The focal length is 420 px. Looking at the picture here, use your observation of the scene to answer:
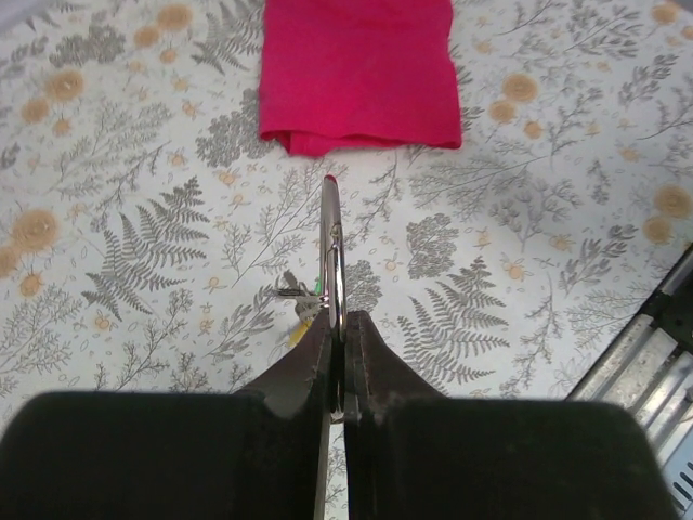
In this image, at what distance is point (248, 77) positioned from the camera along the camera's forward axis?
46.7cm

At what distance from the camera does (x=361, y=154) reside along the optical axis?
1.451 ft

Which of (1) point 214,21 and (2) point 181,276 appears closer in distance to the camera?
(2) point 181,276

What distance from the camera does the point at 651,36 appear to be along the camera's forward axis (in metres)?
0.501

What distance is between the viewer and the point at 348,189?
431mm

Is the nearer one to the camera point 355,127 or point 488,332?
point 488,332

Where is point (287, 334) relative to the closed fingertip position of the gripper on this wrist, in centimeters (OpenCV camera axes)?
(-5.3, 4.4, 23.8)

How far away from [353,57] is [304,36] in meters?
0.062

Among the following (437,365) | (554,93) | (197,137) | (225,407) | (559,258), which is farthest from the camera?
(554,93)

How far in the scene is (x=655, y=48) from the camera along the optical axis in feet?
1.625

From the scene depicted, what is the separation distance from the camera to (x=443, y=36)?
47.3cm

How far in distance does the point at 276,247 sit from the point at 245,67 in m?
0.219

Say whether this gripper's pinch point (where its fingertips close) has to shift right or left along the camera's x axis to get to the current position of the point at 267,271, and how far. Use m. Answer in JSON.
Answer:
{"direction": "left", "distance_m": 0.074}

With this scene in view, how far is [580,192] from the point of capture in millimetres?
437

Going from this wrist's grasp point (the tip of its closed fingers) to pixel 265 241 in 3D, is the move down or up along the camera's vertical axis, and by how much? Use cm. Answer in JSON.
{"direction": "up", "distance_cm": 4.3}

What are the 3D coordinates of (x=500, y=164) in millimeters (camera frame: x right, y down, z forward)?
(160, -108, 444)

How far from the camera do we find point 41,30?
1.572 feet

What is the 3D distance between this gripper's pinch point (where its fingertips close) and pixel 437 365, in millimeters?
258

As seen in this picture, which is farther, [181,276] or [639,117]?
[639,117]

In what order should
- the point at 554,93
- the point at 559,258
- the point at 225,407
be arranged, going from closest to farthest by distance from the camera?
the point at 225,407, the point at 559,258, the point at 554,93

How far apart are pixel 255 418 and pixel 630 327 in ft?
1.505

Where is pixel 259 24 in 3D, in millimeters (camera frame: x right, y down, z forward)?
(-106, -283, 489)

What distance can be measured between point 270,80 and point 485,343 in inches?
13.52

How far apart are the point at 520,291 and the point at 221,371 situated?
0.947ft

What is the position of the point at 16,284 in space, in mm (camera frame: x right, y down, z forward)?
(-314, 17, 393)

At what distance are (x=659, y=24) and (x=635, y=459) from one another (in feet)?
2.195

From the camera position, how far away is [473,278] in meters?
0.407
